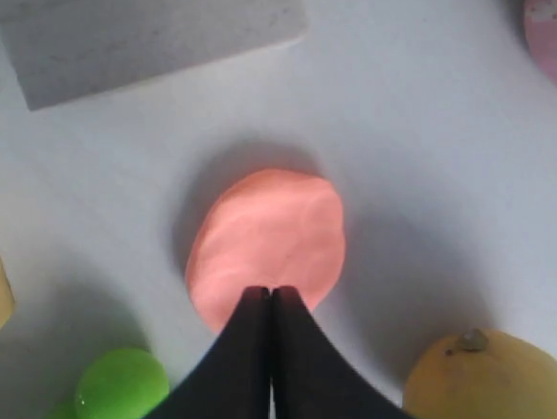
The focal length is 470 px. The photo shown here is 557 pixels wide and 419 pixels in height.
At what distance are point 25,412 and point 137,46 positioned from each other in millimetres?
165

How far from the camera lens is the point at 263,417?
0.225ft

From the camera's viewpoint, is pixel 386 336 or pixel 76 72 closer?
pixel 76 72

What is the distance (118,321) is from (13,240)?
0.048m

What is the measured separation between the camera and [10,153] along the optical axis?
0.527 ft

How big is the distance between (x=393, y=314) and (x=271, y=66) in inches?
3.97

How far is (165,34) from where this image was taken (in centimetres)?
9.5

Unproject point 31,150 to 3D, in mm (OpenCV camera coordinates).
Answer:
(-85, -20, 160)

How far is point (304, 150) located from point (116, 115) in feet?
0.214

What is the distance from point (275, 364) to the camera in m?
0.099

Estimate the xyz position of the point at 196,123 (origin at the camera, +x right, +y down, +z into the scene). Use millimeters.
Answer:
(-28, -29, 159)

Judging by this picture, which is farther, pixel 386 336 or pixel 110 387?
pixel 386 336

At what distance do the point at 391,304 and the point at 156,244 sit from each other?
90 millimetres

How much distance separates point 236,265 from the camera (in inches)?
6.48

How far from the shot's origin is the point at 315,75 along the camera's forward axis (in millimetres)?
156

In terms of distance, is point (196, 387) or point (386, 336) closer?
point (196, 387)

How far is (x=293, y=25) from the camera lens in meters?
0.095

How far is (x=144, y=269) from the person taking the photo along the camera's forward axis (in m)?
0.174

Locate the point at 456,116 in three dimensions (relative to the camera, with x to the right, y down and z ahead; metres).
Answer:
(0.060, -0.032, 0.161)

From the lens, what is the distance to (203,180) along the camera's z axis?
16.5 cm

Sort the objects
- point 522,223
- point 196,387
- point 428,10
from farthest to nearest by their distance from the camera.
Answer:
point 522,223 > point 428,10 > point 196,387

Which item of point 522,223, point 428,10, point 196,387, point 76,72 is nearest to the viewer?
point 196,387
